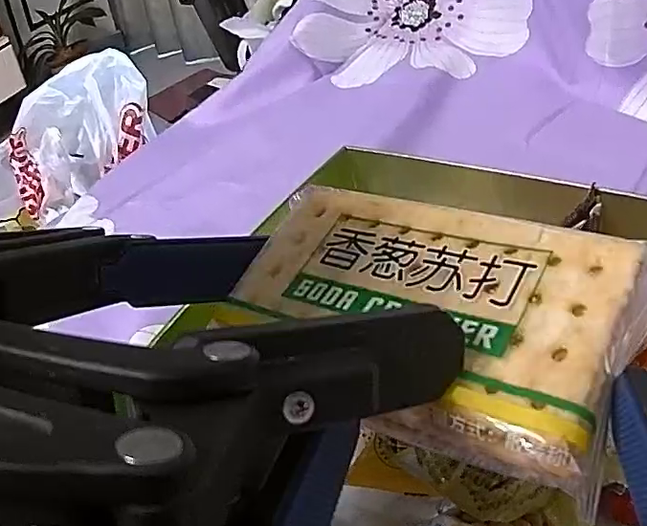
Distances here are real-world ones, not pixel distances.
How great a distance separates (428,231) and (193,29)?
6.422 ft

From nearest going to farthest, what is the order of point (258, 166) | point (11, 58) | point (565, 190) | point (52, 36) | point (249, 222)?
point (565, 190), point (249, 222), point (258, 166), point (11, 58), point (52, 36)

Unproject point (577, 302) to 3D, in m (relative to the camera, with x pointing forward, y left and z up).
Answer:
(0.113, -0.052, -0.009)

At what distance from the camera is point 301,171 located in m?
0.435

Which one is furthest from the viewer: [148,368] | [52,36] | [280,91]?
[52,36]

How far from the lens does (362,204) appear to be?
0.162 m

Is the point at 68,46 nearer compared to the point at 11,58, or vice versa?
the point at 11,58

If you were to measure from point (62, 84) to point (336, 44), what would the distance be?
447 mm

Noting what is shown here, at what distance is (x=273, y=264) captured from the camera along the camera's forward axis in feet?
0.526

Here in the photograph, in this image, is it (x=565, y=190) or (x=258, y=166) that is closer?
(x=565, y=190)

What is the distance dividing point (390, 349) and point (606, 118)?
1.313 ft

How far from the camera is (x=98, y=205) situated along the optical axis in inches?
18.56

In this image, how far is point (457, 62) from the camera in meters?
0.516

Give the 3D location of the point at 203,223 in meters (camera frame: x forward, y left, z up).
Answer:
(0.417, 0.087, 0.027)

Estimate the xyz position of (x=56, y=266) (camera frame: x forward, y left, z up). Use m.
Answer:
(0.139, 0.069, -0.002)

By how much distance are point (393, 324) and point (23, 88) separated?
7.204 ft

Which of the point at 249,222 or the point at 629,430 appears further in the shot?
the point at 249,222

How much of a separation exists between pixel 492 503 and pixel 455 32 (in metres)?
0.493

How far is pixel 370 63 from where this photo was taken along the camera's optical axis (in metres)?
0.544

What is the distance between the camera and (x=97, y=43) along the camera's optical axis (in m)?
2.159

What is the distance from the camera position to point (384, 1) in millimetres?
586

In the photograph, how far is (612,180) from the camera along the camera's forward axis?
0.350 metres

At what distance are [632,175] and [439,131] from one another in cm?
15.2
